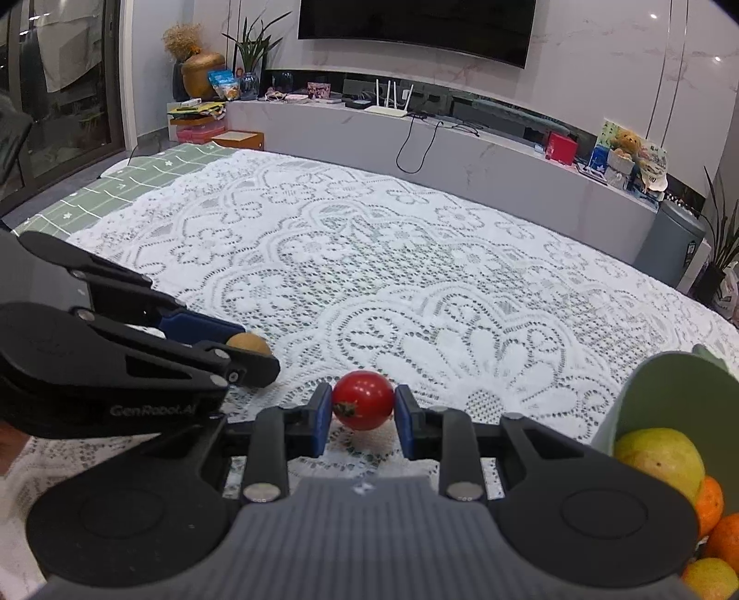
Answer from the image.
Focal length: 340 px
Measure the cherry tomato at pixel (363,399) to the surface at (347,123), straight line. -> 67.9 in.
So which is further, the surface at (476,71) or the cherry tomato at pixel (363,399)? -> The surface at (476,71).
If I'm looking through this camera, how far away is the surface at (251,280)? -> 10.4 in.
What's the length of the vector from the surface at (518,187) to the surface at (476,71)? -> 25.4 in.
